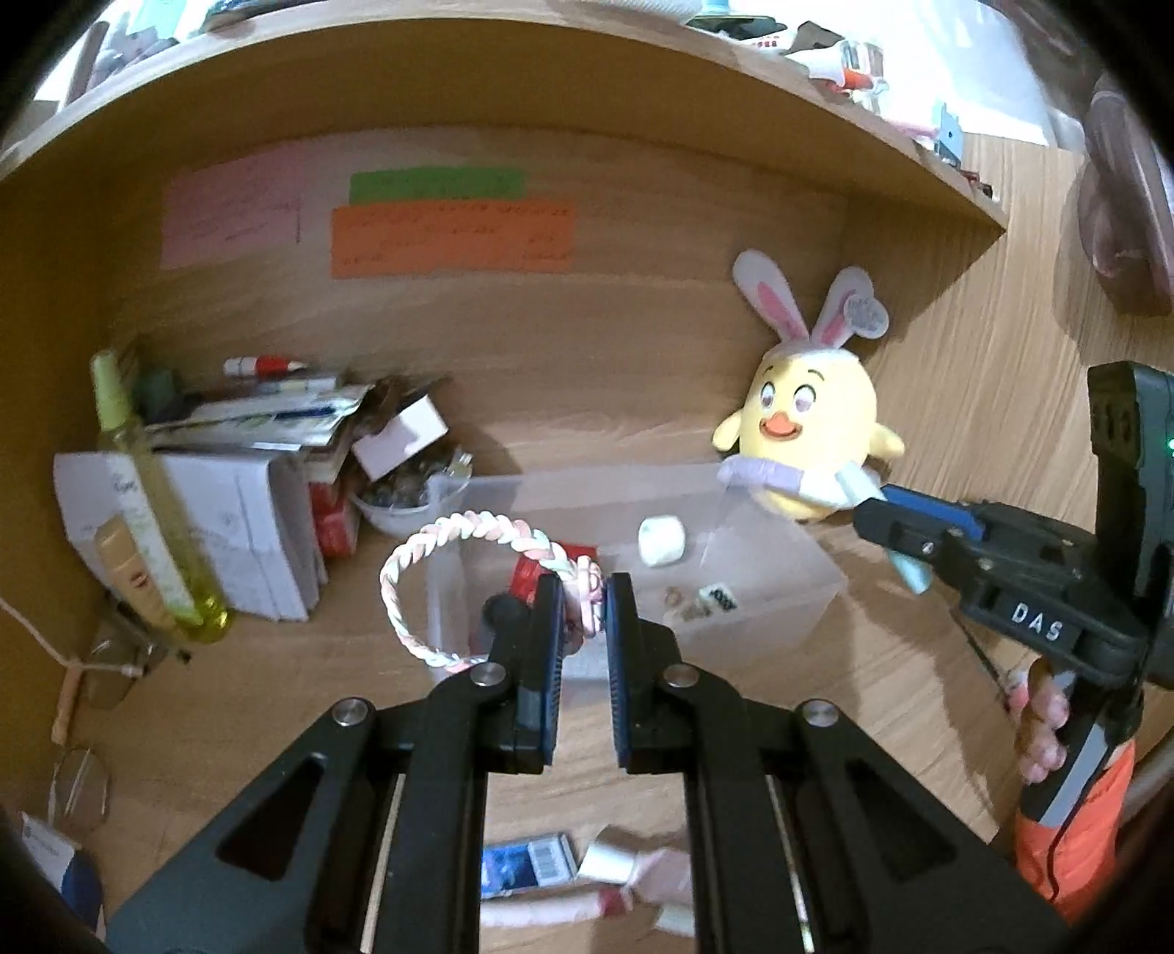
Which has more distance from the camera: the white roll or the blue packet?
1. the blue packet
2. the white roll
Answer: 2
Does the white roll surpass 0.016 metres in width?
1. Yes
2. No
Answer: 1
